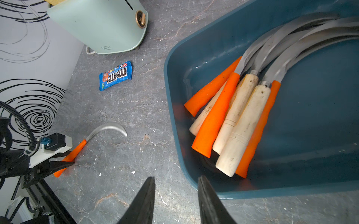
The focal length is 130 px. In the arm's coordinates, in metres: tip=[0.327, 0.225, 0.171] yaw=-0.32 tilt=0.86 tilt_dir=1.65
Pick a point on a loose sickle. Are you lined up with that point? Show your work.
Loose sickle: pixel (78, 148)
Spot straight below the gripper: (210, 167)
Offset right in the picture ≈ -0.411 m
Offset up in the picture ≈ 0.033 m
Picture right, in the arm's axes = (cos(yaw), sin(yaw)) = (cos(-0.32), sin(-0.32)) = (0.949, -0.315)
Picture up, in the arm's axes = (-sin(yaw), cos(yaw)) = (0.315, 0.949)
Move = offset right × picture right + offset up × picture up = -0.411 × (0.949, -0.315) + 0.033 × (0.315, 0.949) = (-0.380, 0.161) m
Goal = tip + move = (0.327, 0.225) + (-0.380, 0.161) = (-0.053, 0.386) m
Distance to move = √((-0.380)² + 0.161²) = 0.413 m
Lined up (within 0.02 m)? 0.413 ≥ 0.02, so no
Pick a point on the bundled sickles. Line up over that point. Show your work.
Bundled sickles: pixel (233, 116)
Spot straight below the gripper: (210, 167)
Offset right in the picture ≈ 0.046 m
Offset up in the picture ≈ 0.072 m
Picture right, in the arm's axes = (cos(yaw), sin(yaw)) = (cos(-0.32), sin(-0.32)) = (0.949, -0.315)
Picture up, in the arm's axes = (-sin(yaw), cos(yaw)) = (0.315, 0.949)
Move = offset right × picture right + offset up × picture up = 0.046 × (0.949, -0.315) + 0.072 × (0.315, 0.949) = (0.066, 0.054) m
Goal = tip + move = (0.327, 0.225) + (0.066, 0.054) = (0.393, 0.279) m
Distance to move = √(0.066² + 0.054²) = 0.085 m
Lined up to begin with (within 0.02 m)? 0.085 ≥ 0.02, so no
